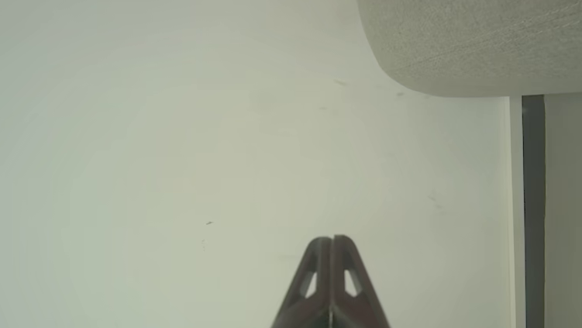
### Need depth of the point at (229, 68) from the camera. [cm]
About 61.4 cm.

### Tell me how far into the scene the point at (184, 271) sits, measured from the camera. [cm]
About 63.3 cm.

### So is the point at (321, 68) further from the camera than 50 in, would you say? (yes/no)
No.

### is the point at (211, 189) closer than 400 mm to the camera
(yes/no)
No.

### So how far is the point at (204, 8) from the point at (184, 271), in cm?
About 39.8 cm.

